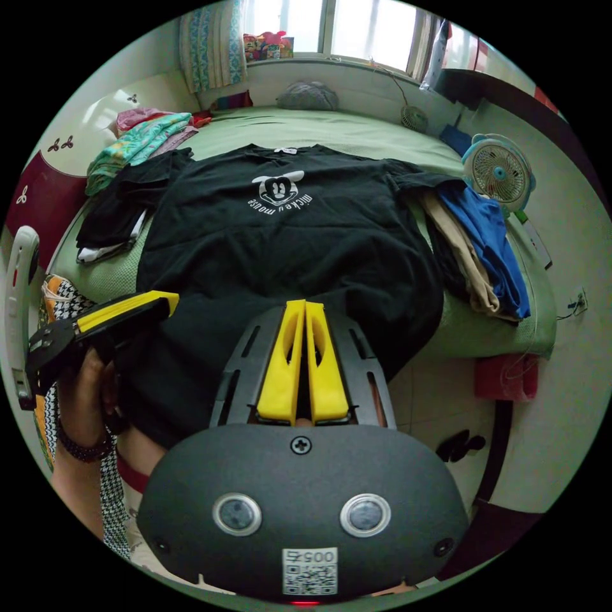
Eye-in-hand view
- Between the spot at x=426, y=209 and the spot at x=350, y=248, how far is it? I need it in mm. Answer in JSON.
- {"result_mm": 225}
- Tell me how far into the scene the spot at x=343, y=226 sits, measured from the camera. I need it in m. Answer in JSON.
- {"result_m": 0.277}
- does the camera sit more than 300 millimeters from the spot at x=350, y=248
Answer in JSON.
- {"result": false}
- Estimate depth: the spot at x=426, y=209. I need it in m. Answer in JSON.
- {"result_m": 0.288}
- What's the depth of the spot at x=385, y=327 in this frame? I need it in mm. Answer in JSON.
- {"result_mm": 212}
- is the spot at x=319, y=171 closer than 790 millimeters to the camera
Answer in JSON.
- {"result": true}
